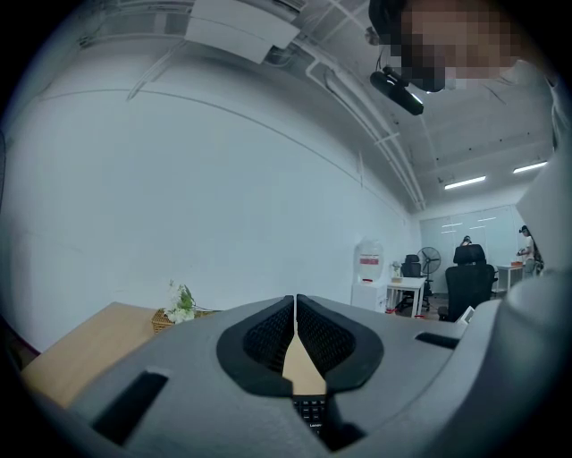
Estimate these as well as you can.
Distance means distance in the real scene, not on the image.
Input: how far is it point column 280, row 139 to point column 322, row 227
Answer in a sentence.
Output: I'd say 85 cm.
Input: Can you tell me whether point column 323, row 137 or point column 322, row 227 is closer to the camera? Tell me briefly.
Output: Closer: point column 322, row 227
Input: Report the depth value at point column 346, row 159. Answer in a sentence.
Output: It's roughly 158 cm from the lens.
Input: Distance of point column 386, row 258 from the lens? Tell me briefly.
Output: Around 186 cm.
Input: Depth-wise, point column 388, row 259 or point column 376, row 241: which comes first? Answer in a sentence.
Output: It's point column 376, row 241.
